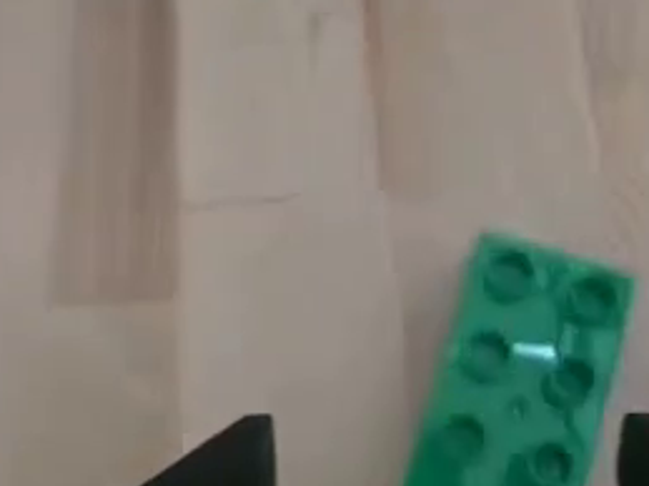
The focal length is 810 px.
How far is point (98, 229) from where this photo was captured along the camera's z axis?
0.575 feet

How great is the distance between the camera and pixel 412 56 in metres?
0.18

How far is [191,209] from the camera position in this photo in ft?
0.58

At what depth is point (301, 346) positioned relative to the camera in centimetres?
16.5

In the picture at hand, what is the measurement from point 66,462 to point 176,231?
0.169 feet

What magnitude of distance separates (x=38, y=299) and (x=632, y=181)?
0.13m

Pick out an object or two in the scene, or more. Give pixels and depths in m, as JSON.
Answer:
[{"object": "green block", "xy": [514, 454], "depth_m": 0.138}]

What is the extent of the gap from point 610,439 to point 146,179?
0.362 ft

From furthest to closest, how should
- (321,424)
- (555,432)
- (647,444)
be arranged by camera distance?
(321,424) → (555,432) → (647,444)

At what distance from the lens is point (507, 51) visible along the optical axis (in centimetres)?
18.5

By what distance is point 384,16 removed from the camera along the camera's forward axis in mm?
189

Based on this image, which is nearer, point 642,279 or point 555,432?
point 555,432

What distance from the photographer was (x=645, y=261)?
167 millimetres

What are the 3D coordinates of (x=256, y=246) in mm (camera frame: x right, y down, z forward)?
(-14, 1, 172)

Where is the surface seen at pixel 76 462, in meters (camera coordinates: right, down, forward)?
(-0.049, 0.043, 0.159)

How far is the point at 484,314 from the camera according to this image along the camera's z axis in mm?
145

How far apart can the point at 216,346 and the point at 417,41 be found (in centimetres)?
8.2

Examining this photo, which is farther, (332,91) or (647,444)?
(332,91)
